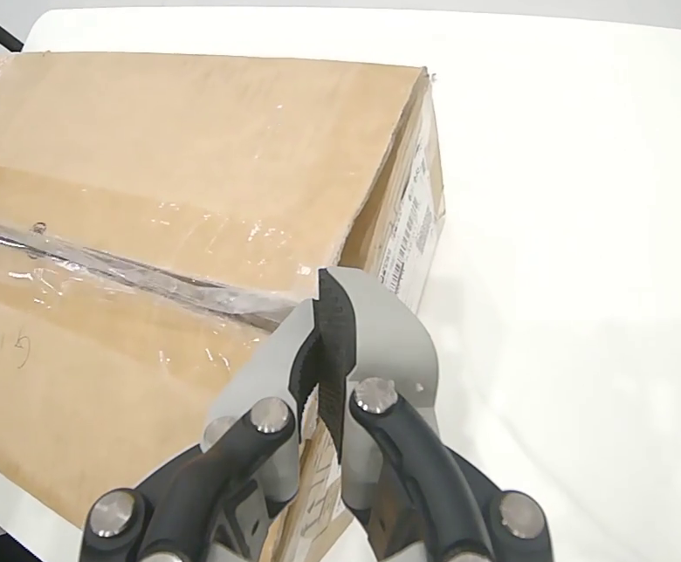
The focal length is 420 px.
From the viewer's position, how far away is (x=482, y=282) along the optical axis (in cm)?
31.4

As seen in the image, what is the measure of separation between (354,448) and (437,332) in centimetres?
24.5

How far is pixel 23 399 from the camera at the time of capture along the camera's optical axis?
17.8 centimetres

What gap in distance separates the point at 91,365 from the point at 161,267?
0.170ft

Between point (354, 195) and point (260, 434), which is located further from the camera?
point (354, 195)

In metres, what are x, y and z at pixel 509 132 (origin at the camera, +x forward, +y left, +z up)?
(0.331, -0.130, 0.113)

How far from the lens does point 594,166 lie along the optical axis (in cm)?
30.8

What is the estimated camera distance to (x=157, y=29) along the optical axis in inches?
18.82

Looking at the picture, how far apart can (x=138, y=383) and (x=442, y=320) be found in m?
0.219

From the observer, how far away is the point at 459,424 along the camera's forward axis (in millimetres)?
299

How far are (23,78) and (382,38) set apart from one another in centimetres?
28.7

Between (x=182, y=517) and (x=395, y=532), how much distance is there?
38mm

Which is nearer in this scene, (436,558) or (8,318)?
(436,558)

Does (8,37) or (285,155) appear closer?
(285,155)

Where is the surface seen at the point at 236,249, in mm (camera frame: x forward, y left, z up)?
(148, 38, 9)

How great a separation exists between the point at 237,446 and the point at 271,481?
0.42 inches

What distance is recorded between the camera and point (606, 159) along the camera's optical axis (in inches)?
12.04

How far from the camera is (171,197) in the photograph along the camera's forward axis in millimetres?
165

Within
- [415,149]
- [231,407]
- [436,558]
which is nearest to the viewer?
[436,558]

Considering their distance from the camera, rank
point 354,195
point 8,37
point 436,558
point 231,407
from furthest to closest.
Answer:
point 8,37, point 354,195, point 231,407, point 436,558

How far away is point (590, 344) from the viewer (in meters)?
0.285

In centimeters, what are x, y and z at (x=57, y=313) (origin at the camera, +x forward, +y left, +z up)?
(17.5, 12.2, -1.6)

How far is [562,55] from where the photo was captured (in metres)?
0.332
